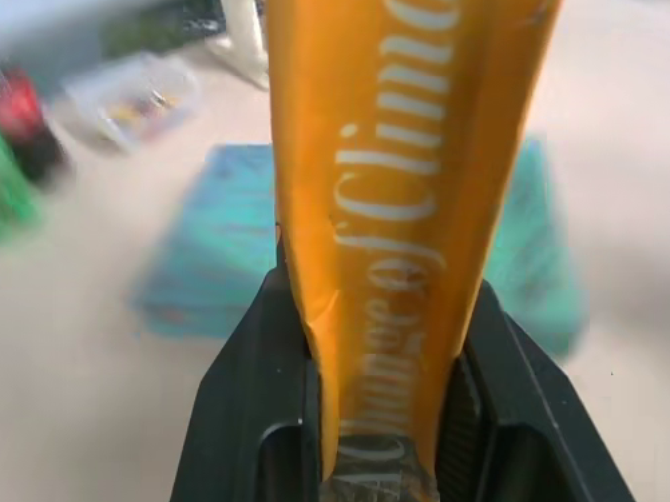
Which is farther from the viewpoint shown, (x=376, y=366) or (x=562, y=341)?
(x=562, y=341)

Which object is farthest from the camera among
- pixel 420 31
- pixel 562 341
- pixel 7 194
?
pixel 7 194

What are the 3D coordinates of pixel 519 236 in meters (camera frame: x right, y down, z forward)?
(0.102, -0.008, 0.297)

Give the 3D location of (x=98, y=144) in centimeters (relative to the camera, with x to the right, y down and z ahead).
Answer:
(-23.2, -10.4, 50.2)

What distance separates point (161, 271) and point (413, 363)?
0.909 ft

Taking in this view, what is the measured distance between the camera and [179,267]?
32.0 centimetres

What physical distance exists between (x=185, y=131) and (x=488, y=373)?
1.574 ft

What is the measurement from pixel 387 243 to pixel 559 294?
0.243 m

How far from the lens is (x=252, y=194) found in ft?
1.186

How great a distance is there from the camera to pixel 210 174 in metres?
0.384

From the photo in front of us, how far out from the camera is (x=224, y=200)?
360mm

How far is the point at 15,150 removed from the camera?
16.29 inches

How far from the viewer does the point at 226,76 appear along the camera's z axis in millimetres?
568

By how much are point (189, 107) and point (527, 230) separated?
36.0cm

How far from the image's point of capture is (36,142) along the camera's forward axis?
429 millimetres

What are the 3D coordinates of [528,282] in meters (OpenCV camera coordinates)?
(0.099, 0.016, 0.274)

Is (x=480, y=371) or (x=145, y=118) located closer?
(x=480, y=371)

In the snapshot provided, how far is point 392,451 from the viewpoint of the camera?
3.04 inches

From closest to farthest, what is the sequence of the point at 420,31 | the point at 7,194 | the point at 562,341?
the point at 420,31, the point at 562,341, the point at 7,194

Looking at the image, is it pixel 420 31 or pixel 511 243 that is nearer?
pixel 420 31

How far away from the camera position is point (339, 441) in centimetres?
7.8

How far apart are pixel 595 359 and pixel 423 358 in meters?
0.236
